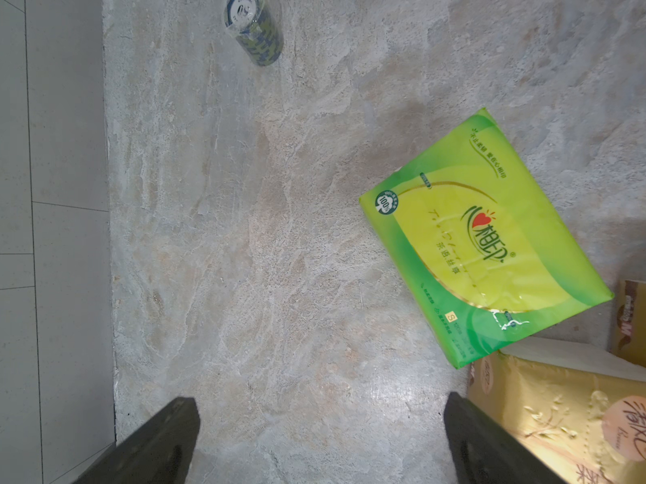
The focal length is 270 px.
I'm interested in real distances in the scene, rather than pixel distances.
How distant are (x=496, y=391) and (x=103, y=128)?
1.673 feet

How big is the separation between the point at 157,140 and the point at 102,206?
13.3 cm

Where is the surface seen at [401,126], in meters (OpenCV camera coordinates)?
(0.070, -0.097, 0.246)

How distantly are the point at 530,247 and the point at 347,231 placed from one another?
14.1 centimetres

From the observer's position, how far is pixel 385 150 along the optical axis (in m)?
0.250

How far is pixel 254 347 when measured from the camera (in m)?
0.285

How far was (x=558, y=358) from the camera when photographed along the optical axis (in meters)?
0.165

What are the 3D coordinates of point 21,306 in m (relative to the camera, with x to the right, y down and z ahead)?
(-0.348, 0.069, 0.310)

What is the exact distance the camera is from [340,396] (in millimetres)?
258

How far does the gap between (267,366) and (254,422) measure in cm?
6.0

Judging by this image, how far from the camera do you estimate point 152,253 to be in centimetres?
32.7

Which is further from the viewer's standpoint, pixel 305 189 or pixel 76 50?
pixel 76 50

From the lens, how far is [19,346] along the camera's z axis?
0.307 meters

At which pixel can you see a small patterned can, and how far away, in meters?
(253,31), 0.240 meters

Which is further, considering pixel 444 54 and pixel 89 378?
pixel 89 378

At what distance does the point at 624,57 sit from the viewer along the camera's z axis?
202mm

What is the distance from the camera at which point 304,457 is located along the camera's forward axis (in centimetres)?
26.7
